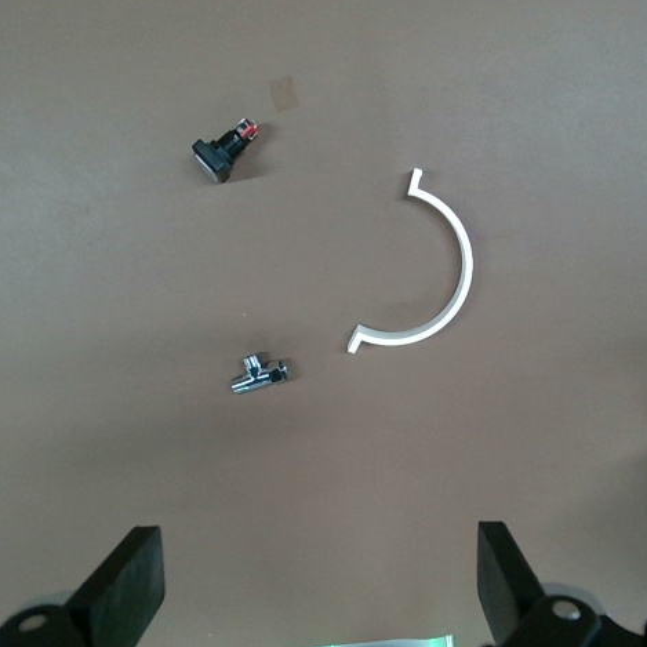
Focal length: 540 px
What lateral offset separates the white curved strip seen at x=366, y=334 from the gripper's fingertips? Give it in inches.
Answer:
right: 0.8 in
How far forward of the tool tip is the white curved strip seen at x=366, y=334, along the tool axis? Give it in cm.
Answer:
39.2 cm
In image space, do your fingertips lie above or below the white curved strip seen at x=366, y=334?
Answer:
below
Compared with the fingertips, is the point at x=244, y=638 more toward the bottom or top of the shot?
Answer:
bottom
